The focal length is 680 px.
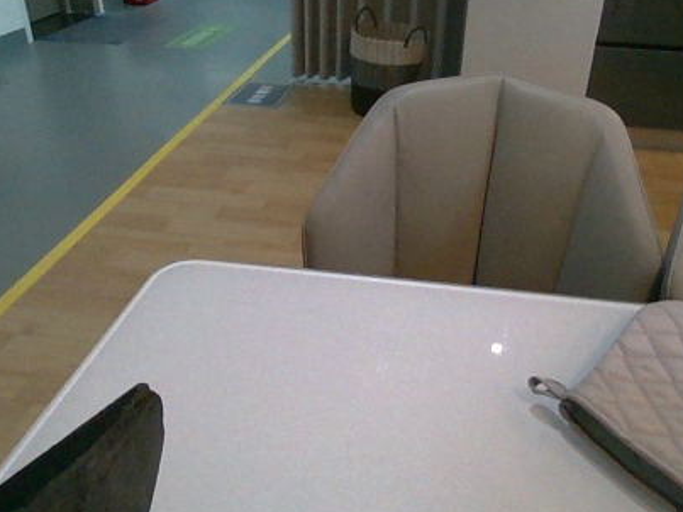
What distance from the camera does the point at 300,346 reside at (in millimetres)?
689

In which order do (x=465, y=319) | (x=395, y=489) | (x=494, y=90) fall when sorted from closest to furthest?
(x=395, y=489) → (x=465, y=319) → (x=494, y=90)

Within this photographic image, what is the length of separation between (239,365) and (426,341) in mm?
189

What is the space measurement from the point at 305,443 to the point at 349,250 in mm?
384

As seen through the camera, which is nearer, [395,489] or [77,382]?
[395,489]

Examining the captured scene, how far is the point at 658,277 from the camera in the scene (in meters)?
0.811

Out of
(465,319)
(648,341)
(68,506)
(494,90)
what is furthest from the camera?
(494,90)

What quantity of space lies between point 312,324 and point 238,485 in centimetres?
22.9

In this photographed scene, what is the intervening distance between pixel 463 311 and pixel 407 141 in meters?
0.248

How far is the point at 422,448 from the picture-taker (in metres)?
0.559

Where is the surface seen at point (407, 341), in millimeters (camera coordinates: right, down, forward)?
(69, 88, 692)

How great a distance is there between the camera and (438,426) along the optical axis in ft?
1.907

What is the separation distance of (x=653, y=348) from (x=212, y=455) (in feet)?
1.360

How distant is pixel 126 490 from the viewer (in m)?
0.088

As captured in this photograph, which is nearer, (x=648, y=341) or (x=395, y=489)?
(x=395, y=489)

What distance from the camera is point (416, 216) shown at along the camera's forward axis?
2.983 ft

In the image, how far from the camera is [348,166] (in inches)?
34.82

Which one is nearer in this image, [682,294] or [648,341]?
[648,341]

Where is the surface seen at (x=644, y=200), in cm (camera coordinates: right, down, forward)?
(38.2, -6.9, 83.2)

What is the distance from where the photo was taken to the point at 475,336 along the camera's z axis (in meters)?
0.699

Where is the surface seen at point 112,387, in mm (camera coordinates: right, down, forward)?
(-211, 122, 635)

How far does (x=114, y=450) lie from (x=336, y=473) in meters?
0.475

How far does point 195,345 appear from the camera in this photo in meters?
0.690
